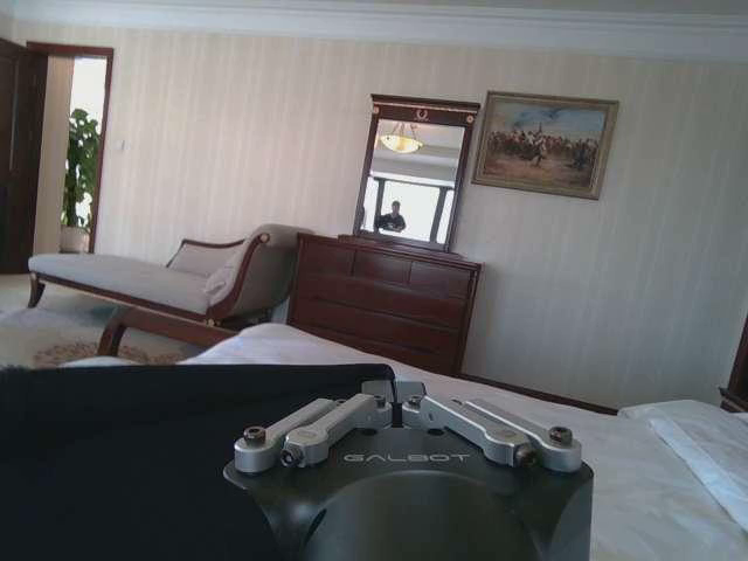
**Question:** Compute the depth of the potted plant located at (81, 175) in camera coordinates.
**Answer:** approximately 4.55 m

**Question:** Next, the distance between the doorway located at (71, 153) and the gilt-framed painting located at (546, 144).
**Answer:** approximately 4.46 m

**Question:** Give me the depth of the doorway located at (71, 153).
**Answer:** approximately 4.57 m

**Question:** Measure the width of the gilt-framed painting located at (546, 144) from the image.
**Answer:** approximately 0.80 m

